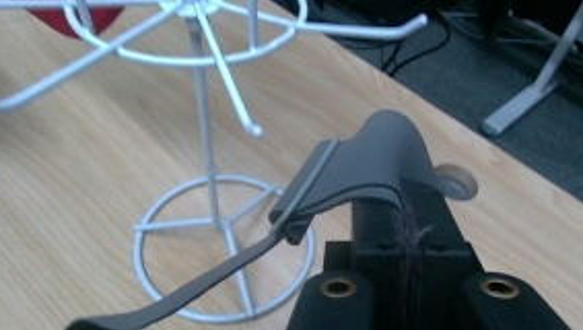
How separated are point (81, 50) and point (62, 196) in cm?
20.3

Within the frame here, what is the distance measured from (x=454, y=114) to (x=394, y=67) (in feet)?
0.97

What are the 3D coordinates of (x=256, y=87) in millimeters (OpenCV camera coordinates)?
(-36, -83, 499)

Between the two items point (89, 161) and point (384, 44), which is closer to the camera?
point (89, 161)

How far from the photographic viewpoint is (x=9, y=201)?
14.75 inches

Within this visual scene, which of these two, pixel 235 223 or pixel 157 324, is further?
pixel 235 223

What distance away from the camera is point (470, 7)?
1997 millimetres

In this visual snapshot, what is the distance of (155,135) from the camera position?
437 mm

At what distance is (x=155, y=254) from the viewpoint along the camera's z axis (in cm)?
34.9

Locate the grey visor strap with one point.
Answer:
(365, 172)

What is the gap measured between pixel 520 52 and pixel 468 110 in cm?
52.3

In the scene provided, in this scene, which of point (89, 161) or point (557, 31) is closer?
point (89, 161)

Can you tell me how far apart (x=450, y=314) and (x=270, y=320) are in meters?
0.26

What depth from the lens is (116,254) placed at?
348mm

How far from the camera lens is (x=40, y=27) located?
0.54 m

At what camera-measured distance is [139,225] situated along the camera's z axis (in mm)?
360

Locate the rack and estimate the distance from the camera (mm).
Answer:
(204, 137), 270 mm

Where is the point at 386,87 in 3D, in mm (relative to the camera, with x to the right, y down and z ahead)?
(112, -90, 523)

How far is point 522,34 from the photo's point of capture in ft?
6.10
